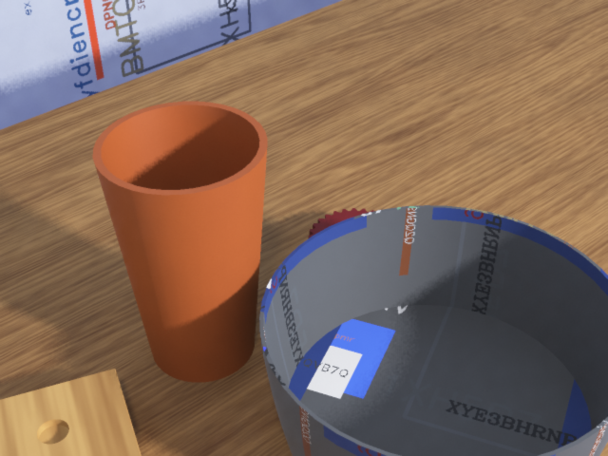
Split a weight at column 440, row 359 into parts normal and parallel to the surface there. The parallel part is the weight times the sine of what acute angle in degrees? 0
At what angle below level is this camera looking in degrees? 38
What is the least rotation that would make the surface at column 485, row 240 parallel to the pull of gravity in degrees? 6
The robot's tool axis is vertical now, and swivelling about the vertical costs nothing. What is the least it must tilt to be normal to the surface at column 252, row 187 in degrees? 85
